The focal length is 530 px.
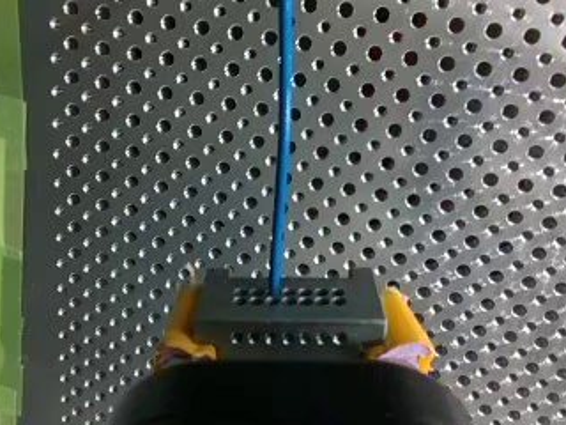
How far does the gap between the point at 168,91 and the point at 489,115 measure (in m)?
0.190

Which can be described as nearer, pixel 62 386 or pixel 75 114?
pixel 75 114

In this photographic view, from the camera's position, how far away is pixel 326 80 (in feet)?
1.021

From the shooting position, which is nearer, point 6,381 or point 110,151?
point 110,151

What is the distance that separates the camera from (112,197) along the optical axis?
35.7cm

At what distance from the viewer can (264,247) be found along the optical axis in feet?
1.161

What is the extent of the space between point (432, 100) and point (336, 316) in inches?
8.96

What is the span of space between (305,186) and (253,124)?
0.163 ft

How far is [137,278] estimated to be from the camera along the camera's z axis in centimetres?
37.5

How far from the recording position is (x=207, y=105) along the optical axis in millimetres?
327

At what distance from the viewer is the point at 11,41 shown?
331mm

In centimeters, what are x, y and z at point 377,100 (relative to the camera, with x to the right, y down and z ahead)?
(5.5, -6.5, 31.1)

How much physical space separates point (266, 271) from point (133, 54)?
16.1 centimetres

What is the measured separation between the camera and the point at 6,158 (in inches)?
14.11

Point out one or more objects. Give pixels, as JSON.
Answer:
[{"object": "thin blue cable", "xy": [283, 160]}]

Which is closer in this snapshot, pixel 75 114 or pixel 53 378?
pixel 75 114

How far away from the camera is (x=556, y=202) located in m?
0.315

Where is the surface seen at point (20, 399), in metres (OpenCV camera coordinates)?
(-0.213, 0.151, 0.429)
